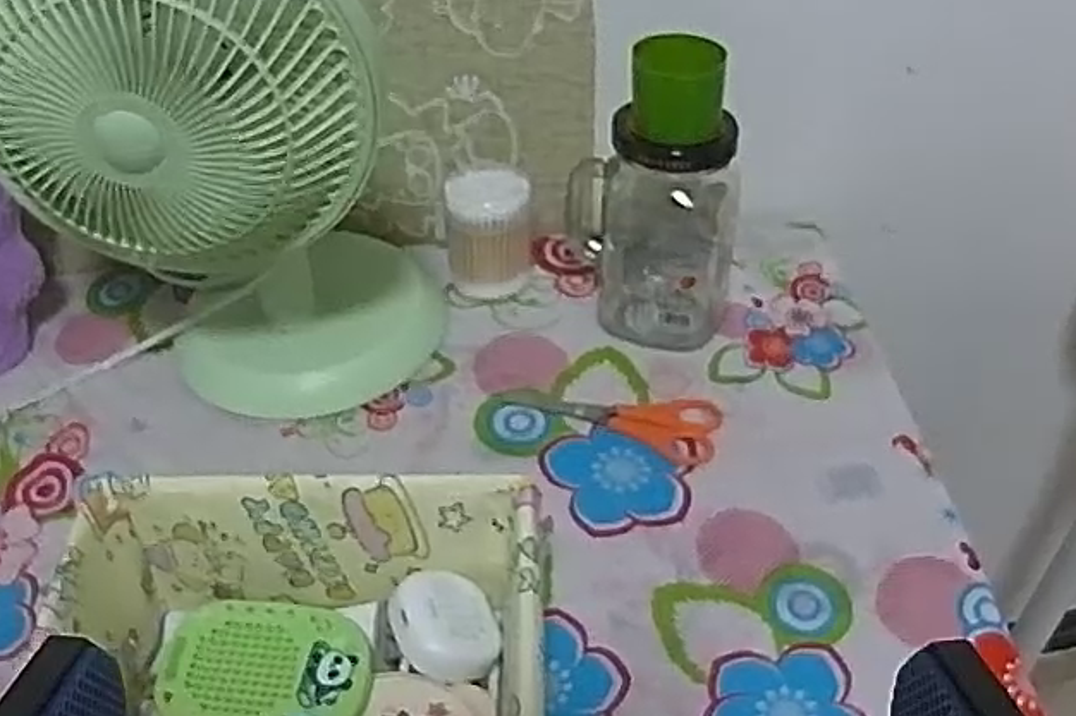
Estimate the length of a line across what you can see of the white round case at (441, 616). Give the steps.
Actual size ≈ 4.9 cm
Edges: (441, 570), (441, 682)
Size in the image = 682 - 570 = 112 px
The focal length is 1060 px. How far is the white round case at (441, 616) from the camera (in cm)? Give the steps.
Depth = focal length * actual size / size in the image = 1060 * 4.9 / 112 = 46.4 cm
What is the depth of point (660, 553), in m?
0.533
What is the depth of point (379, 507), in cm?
45.1
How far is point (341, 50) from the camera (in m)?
0.445
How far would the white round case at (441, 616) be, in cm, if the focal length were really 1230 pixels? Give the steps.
Depth = focal length * actual size / size in the image = 1230 * 4.9 / 112 = 53.8 cm
